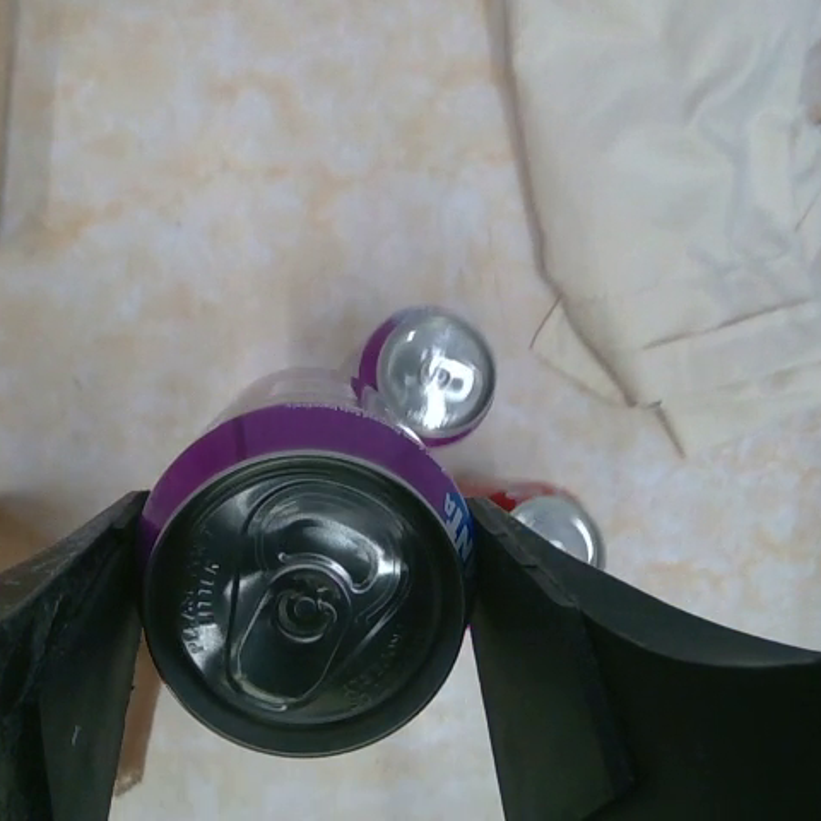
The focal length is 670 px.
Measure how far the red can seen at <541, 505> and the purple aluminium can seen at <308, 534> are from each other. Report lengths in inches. A straight line from the red can seen at <541, 505> to the purple aluminium can seen at <308, 534> would be 8.3 in long.
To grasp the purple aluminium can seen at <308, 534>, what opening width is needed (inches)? From the image, the width of the purple aluminium can seen at <308, 534> is estimated at 2.4 in.
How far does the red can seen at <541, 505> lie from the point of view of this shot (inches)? The distance from the camera to the red can seen at <541, 505> is 11.7 in.
